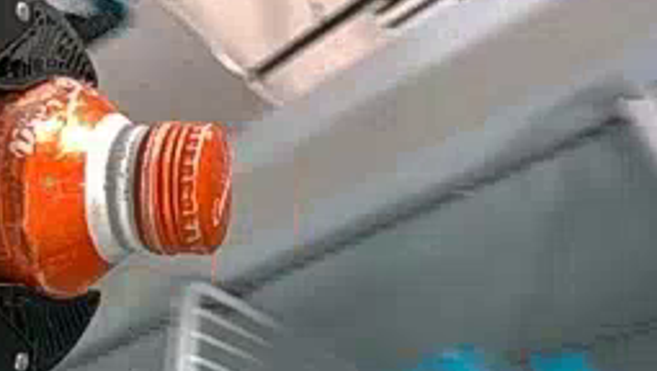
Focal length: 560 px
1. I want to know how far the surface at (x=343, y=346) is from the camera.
About 50.8 cm.
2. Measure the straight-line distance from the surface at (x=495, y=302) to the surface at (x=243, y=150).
About 25.3 cm.
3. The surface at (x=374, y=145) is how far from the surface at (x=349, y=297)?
About 16.6 cm.
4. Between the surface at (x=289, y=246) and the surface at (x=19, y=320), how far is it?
About 25.4 cm.
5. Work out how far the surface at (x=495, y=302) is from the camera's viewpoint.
About 46.6 cm.
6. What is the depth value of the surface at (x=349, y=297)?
About 44.1 cm.
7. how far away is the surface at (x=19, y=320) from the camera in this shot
About 13.3 cm.
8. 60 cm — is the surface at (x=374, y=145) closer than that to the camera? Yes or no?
Yes.
